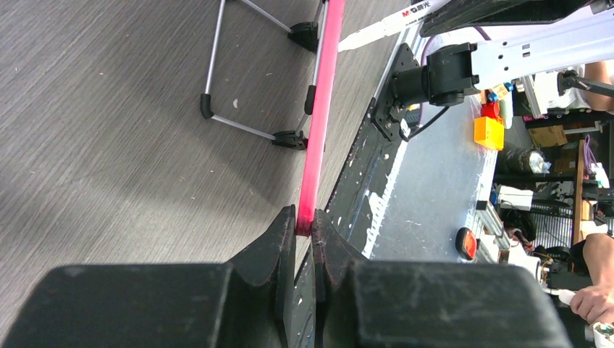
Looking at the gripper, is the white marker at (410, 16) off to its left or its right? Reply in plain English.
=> To bring the tool in line with the white marker at (410, 16), nudge it right.
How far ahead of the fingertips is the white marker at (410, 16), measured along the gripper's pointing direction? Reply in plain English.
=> Depth-wise, along the approach, the white marker at (410, 16) lies in front of the fingers by 9.1 cm.
